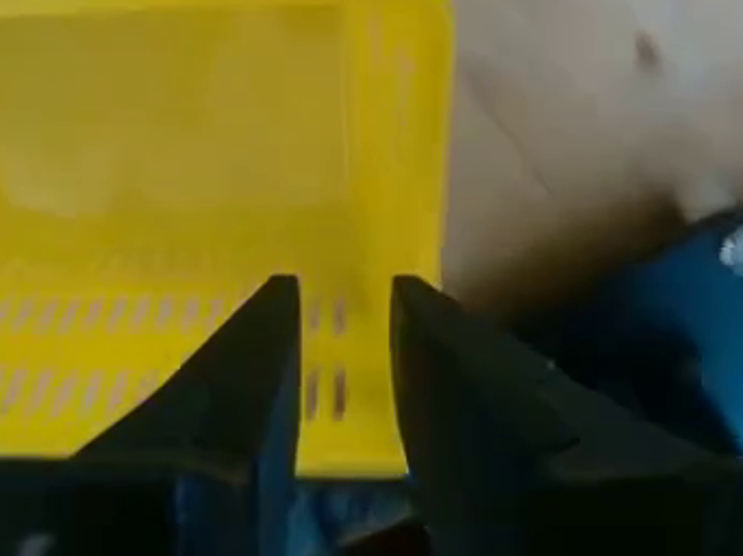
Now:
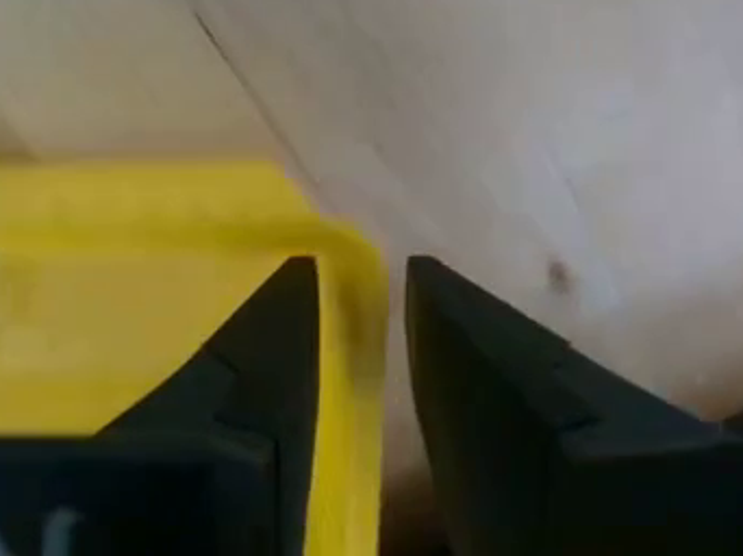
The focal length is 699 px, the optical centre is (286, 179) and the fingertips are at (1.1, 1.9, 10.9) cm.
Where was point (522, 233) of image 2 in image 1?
[612, 12]
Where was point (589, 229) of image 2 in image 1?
[676, 3]
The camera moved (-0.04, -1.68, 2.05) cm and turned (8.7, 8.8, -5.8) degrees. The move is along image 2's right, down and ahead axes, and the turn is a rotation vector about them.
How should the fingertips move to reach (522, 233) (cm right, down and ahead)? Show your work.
Match in image 1: (612, 12)
Lens distortion: small
With the camera's turn undone = (612, 12) rotated by (-8.7, -8.8, 5.8) degrees = (493, 153)
Disparity in y = 153 - 233 = -80 px
Pixels from centre = 153 - 179 = -26 px
Depth = (focal length * move down - pixels from centre * move ahead) / disparity = (699 * (-1.68) - (-26) * 2.05) / (-80) = (-1174.32 - (-53.3)) / (-80) = -1121.02 / (-80) = 14.0 cm
Right of the camera = (x - centre x) * depth / focal length = (522 - 286) * 14.0 / 699 = 4.7 cm
Down from the camera = (y - centre y) * depth / focal length = (233 - 179) * 14.0 / 699 = 1.1 cm
From the fingertips = (right, down, depth) - fingertips = (4.7, 1.1, 14.0) - (1.1, 1.9, 10.9) = (3.6, -0.8, 3.1) cm
Between the fingers? no
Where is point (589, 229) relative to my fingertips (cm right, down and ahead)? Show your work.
Match in image 1: (676, 3)
Lens distortion: small
With the camera's turn undone = (676, 3) rotated by (-8.7, -8.8, 5.8) degrees = (548, 152)
Disparity in y = 152 - 229 = -77 px
Pixels from centre = 152 - 179 = -27 px
Depth = (focal length * move down - pixels from centre * move ahead) / disparity = (699 * (-1.68) - (-27) * 2.05) / (-77) = (-1174.32 - (-55.35)) / (-77) = -1118.97 / (-77) = 14.5 cm
Right of the camera = (x - centre x) * depth / focal length = (589 - 286) * 14.5 / 699 = 6.3 cm
Down from the camera = (y - centre y) * depth / focal length = (229 - 179) * 14.5 / 699 = 1.0 cm
From the fingertips = (right, down, depth) - fingertips = (6.3, 1.0, 14.5) - (1.1, 1.9, 10.9) = (5.2, -0.9, 3.6) cm
Between the fingers? no
